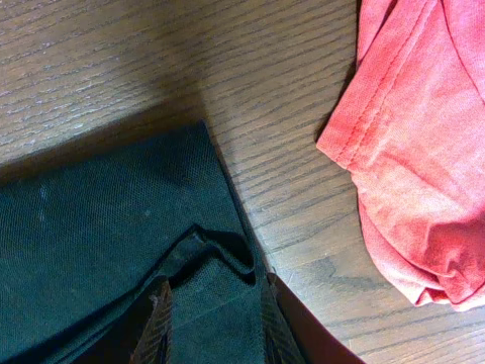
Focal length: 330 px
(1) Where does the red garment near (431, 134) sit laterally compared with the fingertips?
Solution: 0.110 m to the right
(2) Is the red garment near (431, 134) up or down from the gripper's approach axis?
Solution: up
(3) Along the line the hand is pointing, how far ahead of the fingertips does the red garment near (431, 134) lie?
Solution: 0.088 m
